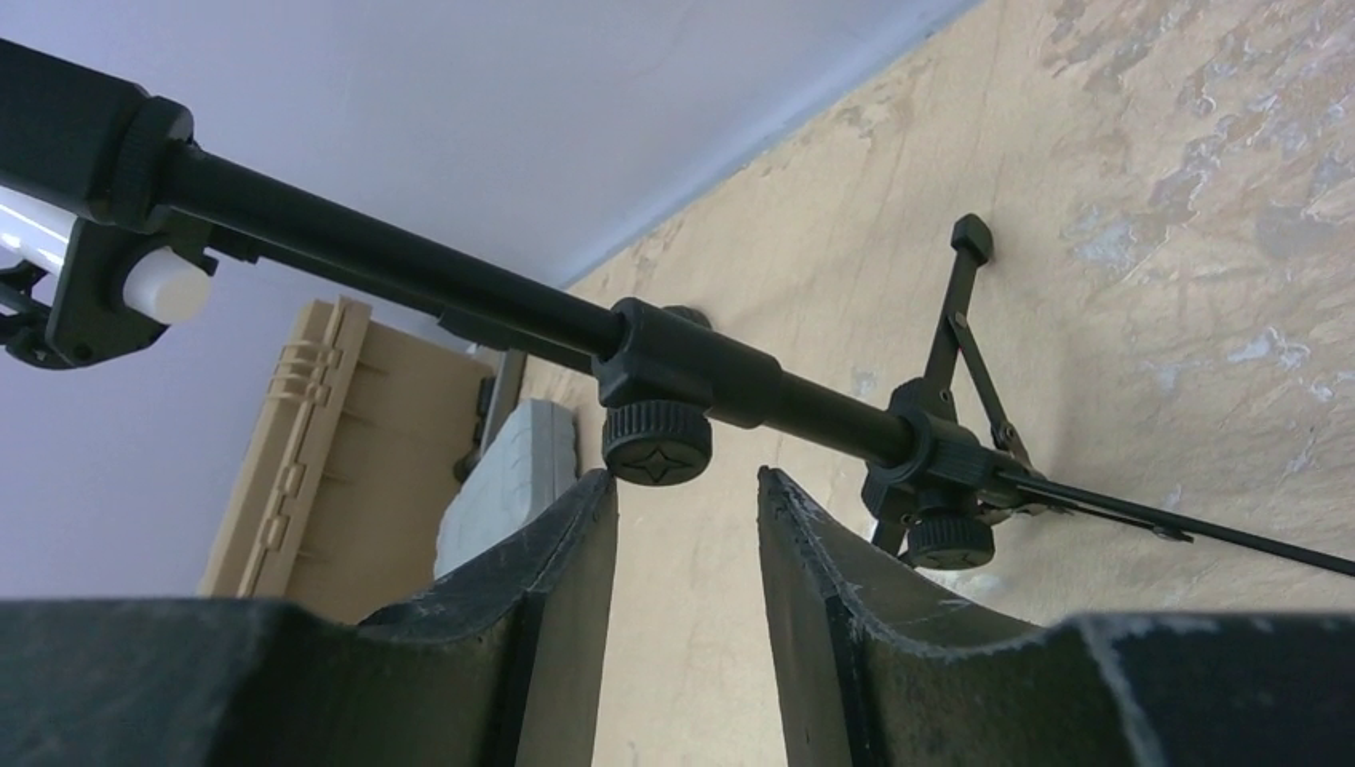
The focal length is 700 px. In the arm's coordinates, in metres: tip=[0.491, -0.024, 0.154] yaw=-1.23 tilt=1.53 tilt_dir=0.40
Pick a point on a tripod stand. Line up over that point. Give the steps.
Tripod stand: pixel (687, 371)
Spot straight below the gripper: (1044, 642)
Offset right in the picture ≈ 0.021 m (measured parallel to the ground, though from here the point appears left of the landing spot)
Offset up in the picture ≈ 0.019 m
Picture right, in the arm's axes = (cos(yaw), sin(yaw)) = (cos(-1.23), sin(-1.23)) = (0.334, -0.942)
Picture up, in the arm's axes = (-sin(yaw), cos(yaw)) = (0.942, 0.334)
Move = offset right * picture right + offset up * picture up = 0.021 * (0.334, -0.942) + 0.019 * (0.942, 0.334) = (0.025, -0.013) m
Target = tip + move = (0.491, -0.024) + (0.025, -0.013) = (0.516, -0.037) m
Distance to move = sqrt(0.025^2 + (-0.013)^2) = 0.028 m
Lined up before the move (within 0.02 m)? 0.028 >= 0.02, so no
